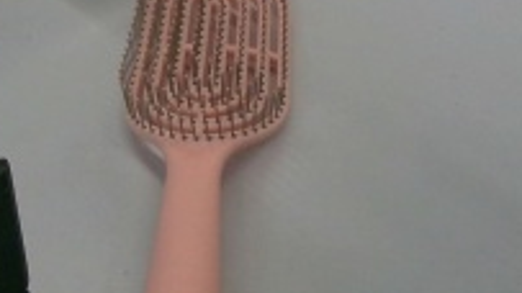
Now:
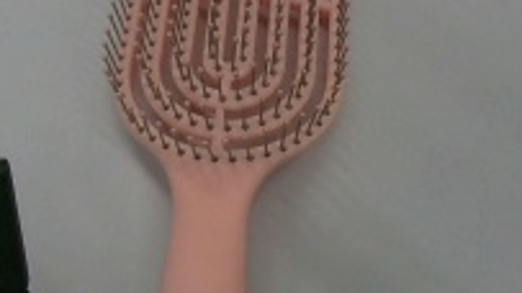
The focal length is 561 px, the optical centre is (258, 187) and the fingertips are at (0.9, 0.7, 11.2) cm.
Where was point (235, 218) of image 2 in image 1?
[212, 177]
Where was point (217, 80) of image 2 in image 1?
[198, 98]
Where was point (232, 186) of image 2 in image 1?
[209, 153]
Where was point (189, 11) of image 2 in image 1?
[177, 59]
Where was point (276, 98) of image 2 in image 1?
[240, 106]
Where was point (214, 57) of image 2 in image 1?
[196, 84]
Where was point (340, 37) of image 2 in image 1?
[286, 74]
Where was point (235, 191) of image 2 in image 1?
[211, 157]
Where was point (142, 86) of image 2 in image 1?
[145, 103]
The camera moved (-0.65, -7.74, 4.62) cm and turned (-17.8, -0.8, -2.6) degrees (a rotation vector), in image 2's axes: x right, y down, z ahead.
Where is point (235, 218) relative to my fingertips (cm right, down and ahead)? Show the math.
Match in image 1: (212, 177)
Lens distortion: small
With the camera's turn undone = (212, 177) rotated by (17.8, 0.8, 2.6) degrees = (222, -6)
Parallax in y = -6 - 218 = -224 px
Pixels from centre = -6 - 187 = -193 px
Depth = (focal length * move down - pixels from centre * move ahead) / parallax = (561 * (-7.74) - (-193) * 4.62) / (-224) = (-4342.14 - (-891.66)) / (-224) = -3450.48 / (-224) = 15.4 cm
Right of the camera = (x - centre x) * depth / focal length = (235 - 258) * 15.4 / 561 = -0.6 cm
Down from the camera = (y - centre y) * depth / focal length = (218 - 187) * 15.4 / 561 = 0.9 cm
Offset = (right, down, depth) - fingertips = (-0.6, 0.9, 15.4) - (0.9, 0.7, 11.2) = (-1.5, 0.2, 4.2) cm
Between the fingers? no
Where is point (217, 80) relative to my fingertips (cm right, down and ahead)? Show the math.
Match in image 1: (198, 98)
Lens distortion: small
With the camera's turn undone = (198, 98) rotated by (17.8, 0.8, 2.6) degrees = (209, -99)
Parallax in y = -99 - 80 = -179 px
Pixels from centre = -99 - 187 = -286 px
Depth = (focal length * move down - pixels from centre * move ahead) / parallax = (561 * (-7.74) - (-286) * 4.62) / (-179) = (-4342.14 - (-1321.32)) / (-179) = -3020.82 / (-179) = 16.9 cm
Right of the camera = (x - centre x) * depth / focal length = (217 - 258) * 16.9 / 561 = -1.2 cm
Down from the camera = (y - centre y) * depth / focal length = (80 - 187) * 16.9 / 561 = -3.2 cm
Offset = (right, down, depth) - fingertips = (-1.2, -3.2, 16.9) - (0.9, 0.7, 11.2) = (-2.1, -3.9, 5.7) cm
Between the fingers? no
